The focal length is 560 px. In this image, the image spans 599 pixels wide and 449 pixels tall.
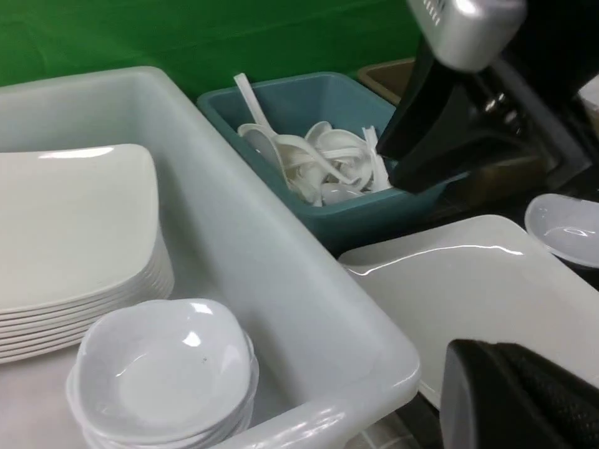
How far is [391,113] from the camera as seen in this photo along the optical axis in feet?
2.43

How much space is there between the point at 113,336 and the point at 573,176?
0.35 meters

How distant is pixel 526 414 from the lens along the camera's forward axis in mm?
90

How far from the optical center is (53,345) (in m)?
0.48

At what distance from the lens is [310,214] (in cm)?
55.7

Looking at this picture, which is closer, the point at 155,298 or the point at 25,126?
the point at 155,298

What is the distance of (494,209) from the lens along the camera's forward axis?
0.71 meters

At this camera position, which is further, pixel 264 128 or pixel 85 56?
pixel 264 128

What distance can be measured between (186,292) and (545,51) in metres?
0.43

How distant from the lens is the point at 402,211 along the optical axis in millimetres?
629

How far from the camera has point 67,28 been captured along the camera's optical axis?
2.077ft

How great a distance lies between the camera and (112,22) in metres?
0.66

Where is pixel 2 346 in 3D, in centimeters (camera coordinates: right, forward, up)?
(-24.7, 46.1, -10.2)

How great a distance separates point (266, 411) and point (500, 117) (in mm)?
326

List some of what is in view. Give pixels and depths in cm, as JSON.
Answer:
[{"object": "plate", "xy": [489, 280], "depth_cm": 61.0}]

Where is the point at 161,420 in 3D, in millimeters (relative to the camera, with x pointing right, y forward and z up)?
(-100, 406, -143)

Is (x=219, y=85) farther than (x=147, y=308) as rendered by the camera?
Yes

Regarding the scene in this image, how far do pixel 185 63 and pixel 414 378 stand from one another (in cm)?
53.3
